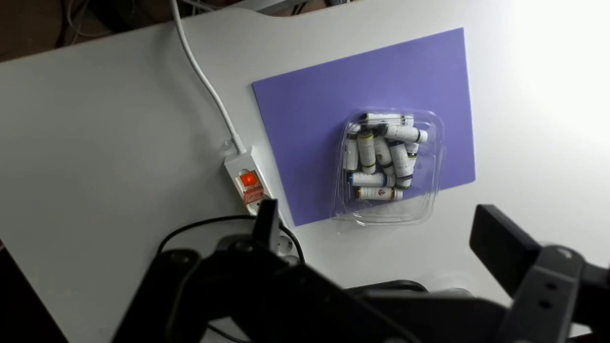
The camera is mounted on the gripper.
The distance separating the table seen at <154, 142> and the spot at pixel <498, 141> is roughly 0.564 meters.
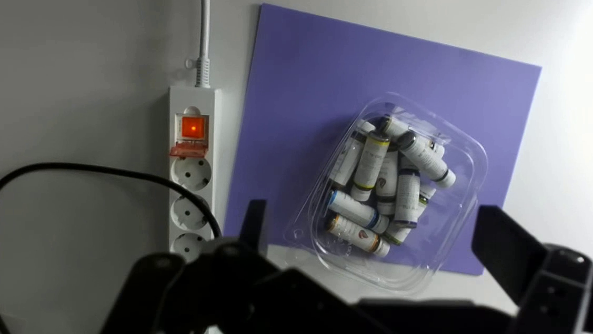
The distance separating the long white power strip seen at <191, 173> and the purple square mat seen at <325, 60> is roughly 0.188 meters.
